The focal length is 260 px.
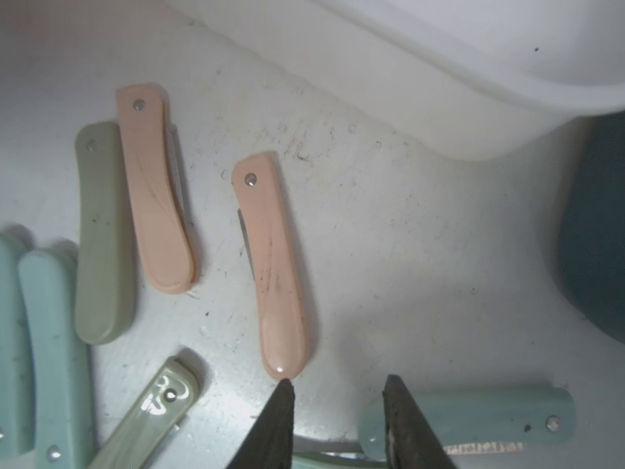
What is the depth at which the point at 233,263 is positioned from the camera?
0.440ft

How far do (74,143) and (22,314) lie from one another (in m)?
0.082

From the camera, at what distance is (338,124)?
142mm

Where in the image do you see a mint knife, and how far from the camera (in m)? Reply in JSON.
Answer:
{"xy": [468, 418], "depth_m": 0.119}

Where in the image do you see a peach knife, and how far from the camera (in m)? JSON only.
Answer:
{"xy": [273, 268], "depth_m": 0.128}

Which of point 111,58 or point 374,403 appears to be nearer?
point 374,403

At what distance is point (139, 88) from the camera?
0.142 metres

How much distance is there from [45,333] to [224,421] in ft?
0.301

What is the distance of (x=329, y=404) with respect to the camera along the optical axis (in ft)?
0.408

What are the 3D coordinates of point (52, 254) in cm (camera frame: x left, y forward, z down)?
(12.8, 12.8, 0.9)

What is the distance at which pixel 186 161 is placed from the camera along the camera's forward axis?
0.462 feet

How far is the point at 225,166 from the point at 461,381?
15.5 centimetres

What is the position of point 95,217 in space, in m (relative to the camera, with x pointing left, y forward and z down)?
(0.109, 0.131, -0.008)

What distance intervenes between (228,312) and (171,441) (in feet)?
0.202

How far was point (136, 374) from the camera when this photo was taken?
0.418 ft

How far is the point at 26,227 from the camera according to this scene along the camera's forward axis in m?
0.136

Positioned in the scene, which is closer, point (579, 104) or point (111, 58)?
point (579, 104)

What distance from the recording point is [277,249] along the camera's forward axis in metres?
0.129

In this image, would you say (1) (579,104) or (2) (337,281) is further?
(2) (337,281)
